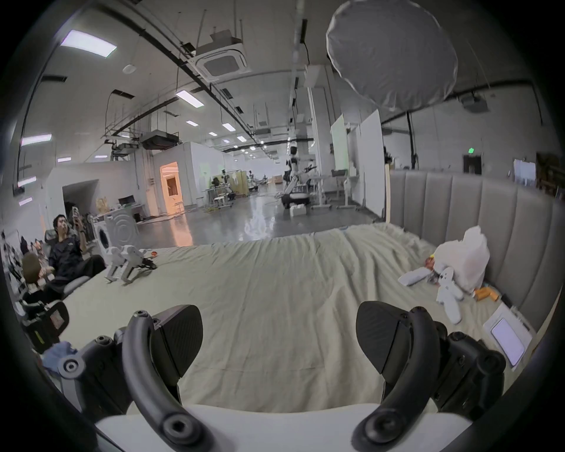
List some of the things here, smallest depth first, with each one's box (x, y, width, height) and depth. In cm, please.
1. ceiling air conditioner: [140, 130, 40, 20], 456.4 cm
2. ceiling air conditioner: [255, 127, 16, 11], 658.8 cm

